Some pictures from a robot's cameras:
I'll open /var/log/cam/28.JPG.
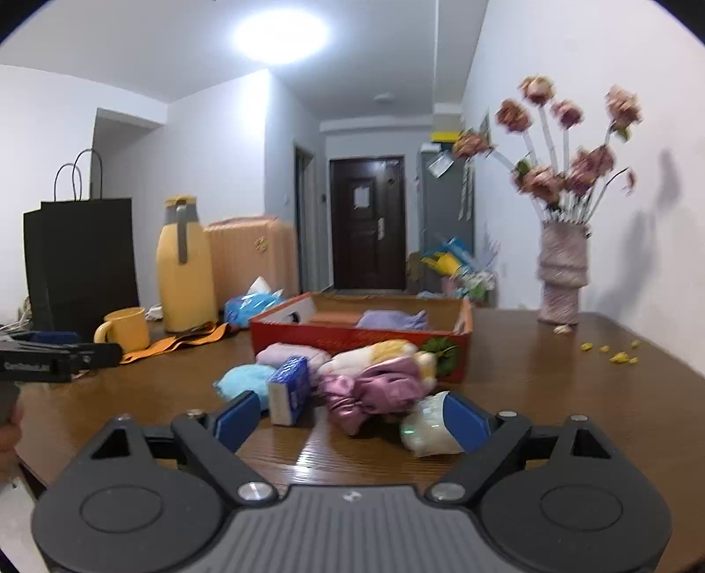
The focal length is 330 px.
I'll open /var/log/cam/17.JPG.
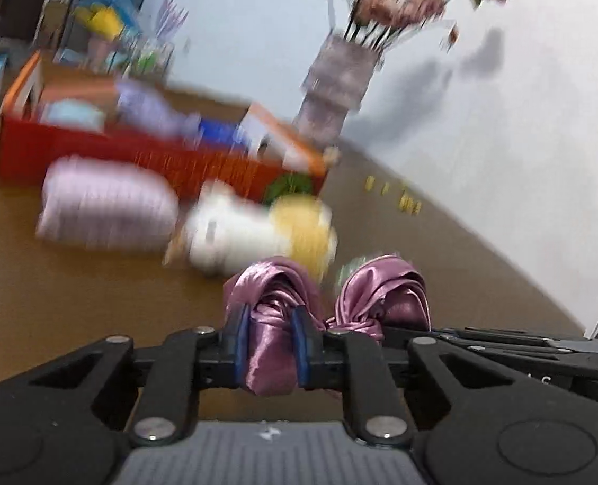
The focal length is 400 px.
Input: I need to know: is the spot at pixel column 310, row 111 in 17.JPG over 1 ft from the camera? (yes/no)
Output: yes
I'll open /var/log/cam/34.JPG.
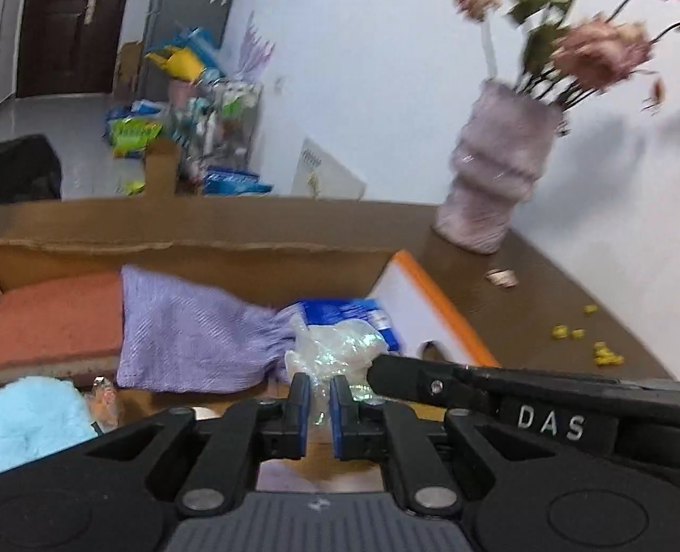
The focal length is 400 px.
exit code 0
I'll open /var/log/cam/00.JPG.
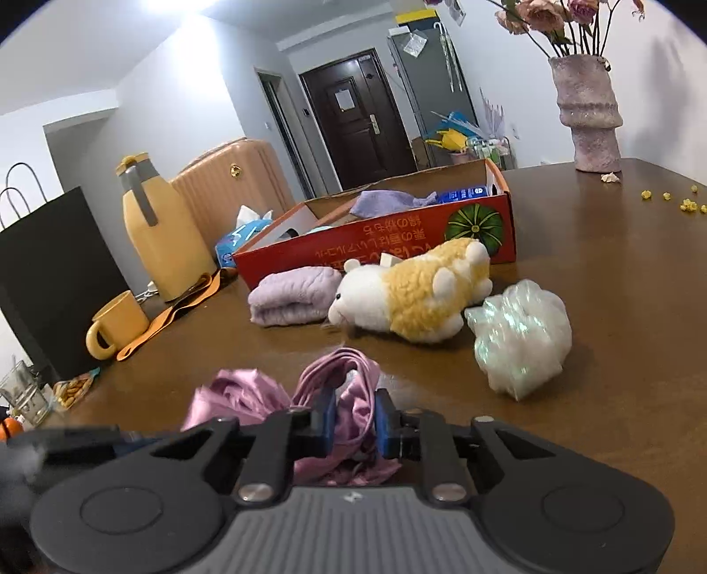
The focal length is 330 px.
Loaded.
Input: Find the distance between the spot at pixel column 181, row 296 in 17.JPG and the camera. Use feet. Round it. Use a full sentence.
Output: The estimated depth of the spot at pixel column 181, row 296 in 17.JPG from the camera is 1 ft.
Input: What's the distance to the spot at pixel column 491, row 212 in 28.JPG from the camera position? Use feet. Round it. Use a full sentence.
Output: Seen from the camera, the spot at pixel column 491, row 212 in 28.JPG lies at a depth of 7 ft.
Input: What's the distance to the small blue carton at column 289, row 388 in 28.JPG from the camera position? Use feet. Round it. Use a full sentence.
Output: From the lens, the small blue carton at column 289, row 388 in 28.JPG is about 1 ft away.
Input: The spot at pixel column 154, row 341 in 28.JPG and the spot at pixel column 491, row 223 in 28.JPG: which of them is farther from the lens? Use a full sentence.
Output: Comparing the spot at pixel column 491, row 223 in 28.JPG and the spot at pixel column 154, row 341 in 28.JPG, the more distant object is the spot at pixel column 491, row 223 in 28.JPG.
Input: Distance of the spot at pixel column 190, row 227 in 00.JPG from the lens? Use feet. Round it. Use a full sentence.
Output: The camera's distance to the spot at pixel column 190, row 227 in 00.JPG comes out to 2 ft.
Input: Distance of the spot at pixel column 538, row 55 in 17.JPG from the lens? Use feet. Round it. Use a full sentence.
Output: The distance from the camera to the spot at pixel column 538, row 55 in 17.JPG is 2 ft.
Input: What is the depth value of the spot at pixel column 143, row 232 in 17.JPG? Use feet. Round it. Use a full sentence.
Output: The estimated depth of the spot at pixel column 143, row 232 in 17.JPG from the camera is 1 ft.
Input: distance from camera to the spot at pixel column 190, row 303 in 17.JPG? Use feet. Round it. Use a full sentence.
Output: The distance from the camera to the spot at pixel column 190, row 303 in 17.JPG is 1 ft.
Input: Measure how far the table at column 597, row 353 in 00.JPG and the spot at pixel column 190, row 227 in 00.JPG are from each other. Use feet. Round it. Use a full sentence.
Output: A string stretched from the table at column 597, row 353 in 00.JPG to the spot at pixel column 190, row 227 in 00.JPG would measure 2 ft.
